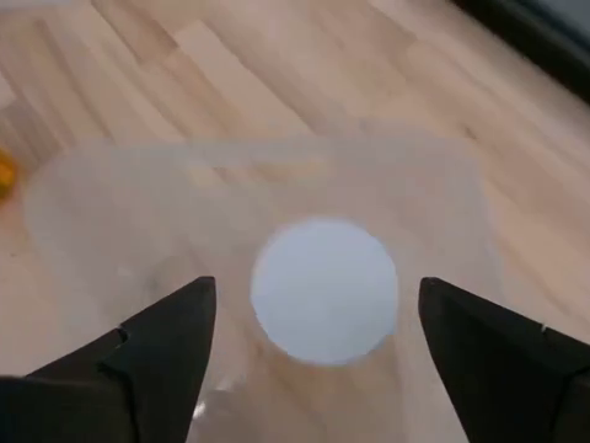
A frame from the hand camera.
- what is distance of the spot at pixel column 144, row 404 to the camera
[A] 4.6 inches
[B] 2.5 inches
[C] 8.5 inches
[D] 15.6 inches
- B
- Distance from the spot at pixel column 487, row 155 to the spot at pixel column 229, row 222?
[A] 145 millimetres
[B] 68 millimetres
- A
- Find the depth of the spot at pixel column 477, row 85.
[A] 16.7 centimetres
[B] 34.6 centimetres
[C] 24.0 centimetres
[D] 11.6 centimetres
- C
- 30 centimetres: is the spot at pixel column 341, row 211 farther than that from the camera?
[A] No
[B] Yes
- A
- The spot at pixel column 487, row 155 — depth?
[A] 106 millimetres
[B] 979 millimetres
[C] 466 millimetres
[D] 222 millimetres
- D
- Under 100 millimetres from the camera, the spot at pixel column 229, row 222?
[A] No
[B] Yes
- A
